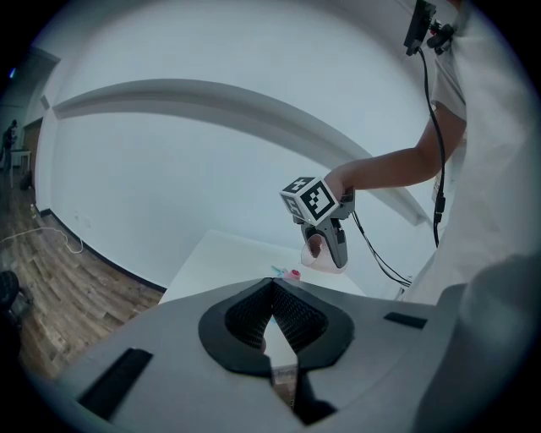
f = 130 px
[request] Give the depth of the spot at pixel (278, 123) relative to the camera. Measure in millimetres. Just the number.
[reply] 636
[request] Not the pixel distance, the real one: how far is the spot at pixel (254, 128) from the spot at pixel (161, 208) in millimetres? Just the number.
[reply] 737
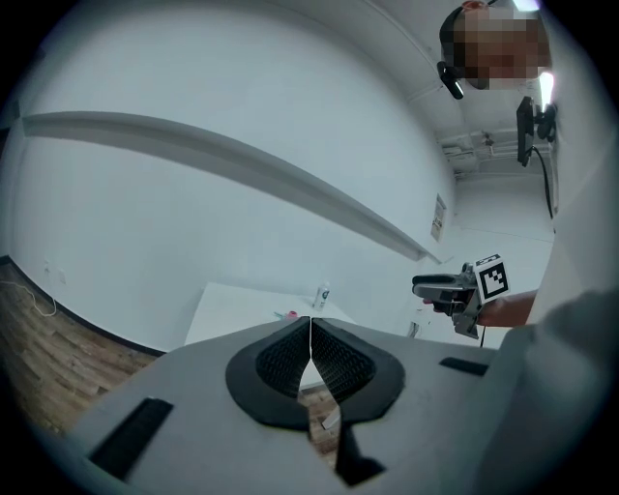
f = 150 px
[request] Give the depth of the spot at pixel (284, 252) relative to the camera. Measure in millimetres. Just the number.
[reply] 921
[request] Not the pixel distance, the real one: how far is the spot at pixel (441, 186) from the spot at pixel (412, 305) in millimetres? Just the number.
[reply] 1786
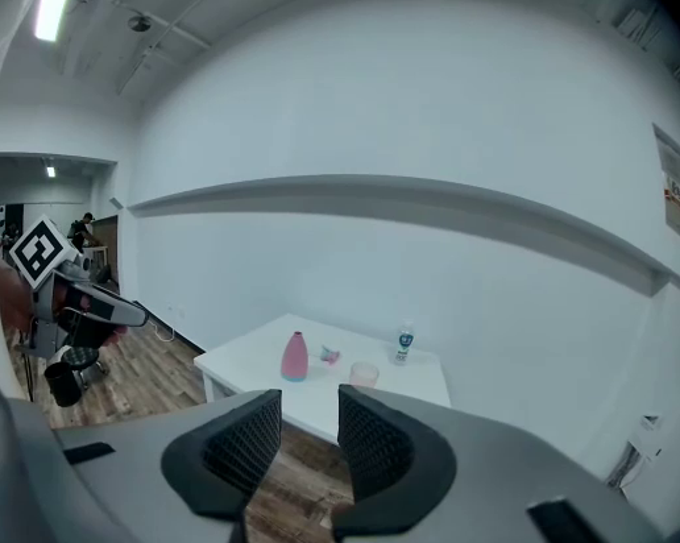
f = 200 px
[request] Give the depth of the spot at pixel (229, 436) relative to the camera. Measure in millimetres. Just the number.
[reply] 58
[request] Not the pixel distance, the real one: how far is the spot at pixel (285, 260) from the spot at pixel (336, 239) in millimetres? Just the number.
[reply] 339
